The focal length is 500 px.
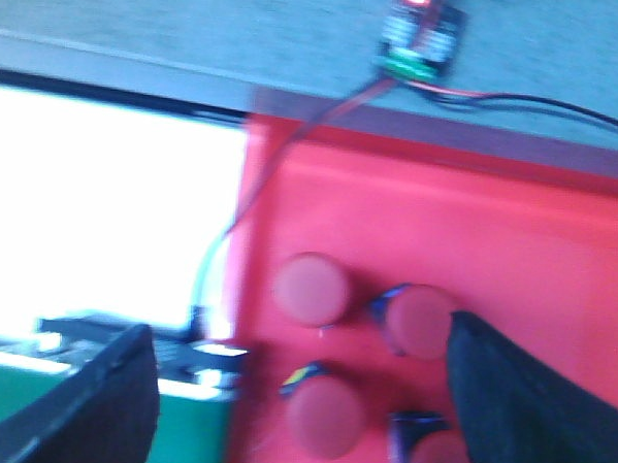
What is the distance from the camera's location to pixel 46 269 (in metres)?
0.323

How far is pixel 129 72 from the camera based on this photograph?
267 millimetres

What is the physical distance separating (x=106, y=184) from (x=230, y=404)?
171 millimetres

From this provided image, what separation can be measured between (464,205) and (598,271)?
3.73 inches

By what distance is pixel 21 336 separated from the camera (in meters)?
0.317

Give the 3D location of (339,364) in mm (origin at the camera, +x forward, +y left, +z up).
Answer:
(320, -19, -84)

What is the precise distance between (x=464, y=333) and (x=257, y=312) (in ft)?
0.746

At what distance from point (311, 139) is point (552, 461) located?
0.911 ft

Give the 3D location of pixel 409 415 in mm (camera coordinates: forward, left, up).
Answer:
(311, -61, -111)

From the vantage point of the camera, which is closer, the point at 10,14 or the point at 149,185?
the point at 10,14

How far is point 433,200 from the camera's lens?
0.337 metres

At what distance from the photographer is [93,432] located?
84 millimetres

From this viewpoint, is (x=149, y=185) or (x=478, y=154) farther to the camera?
(x=149, y=185)

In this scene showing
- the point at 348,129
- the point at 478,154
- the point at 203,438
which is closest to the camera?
the point at 203,438

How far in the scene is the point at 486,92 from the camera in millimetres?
248

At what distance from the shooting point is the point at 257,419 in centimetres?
31.3

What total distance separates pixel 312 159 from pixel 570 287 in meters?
0.187

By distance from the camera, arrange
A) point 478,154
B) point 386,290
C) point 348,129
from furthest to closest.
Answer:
1. point 386,290
2. point 478,154
3. point 348,129

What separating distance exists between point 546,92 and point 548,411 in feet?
0.701

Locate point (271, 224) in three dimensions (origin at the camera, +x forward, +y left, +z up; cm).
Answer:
(32.7, 2.4, 0.5)

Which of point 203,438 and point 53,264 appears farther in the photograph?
point 53,264

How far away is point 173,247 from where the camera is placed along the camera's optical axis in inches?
12.92

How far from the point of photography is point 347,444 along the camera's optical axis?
9.51 inches
